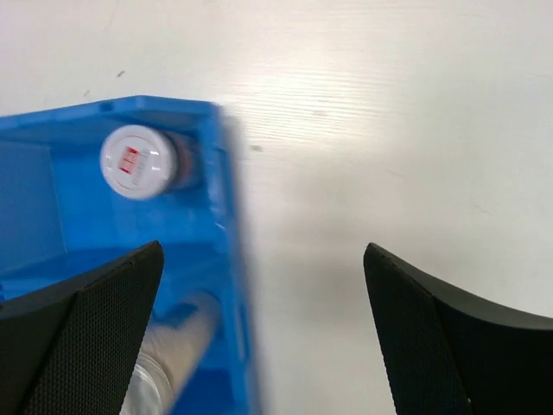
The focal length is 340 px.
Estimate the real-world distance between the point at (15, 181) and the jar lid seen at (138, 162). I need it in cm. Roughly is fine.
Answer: That's roughly 17 centimetres.
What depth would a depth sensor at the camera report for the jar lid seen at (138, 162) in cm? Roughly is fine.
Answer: 28 centimetres.
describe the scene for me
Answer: A blue bin sits on the left on a pale, shiny surface, with a white-topped container in its upper part and a blurry cylindrical item lower down. Two dark gripper fingers come in from the bottom left and bottom right. The right side of the surface is mostly bare, with some light reflections and a few small marks.
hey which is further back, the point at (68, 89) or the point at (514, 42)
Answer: Looks like the point at (68, 89).
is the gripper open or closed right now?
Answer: Open, nothing between the fingers
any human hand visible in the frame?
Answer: No, there's no human hand in view.
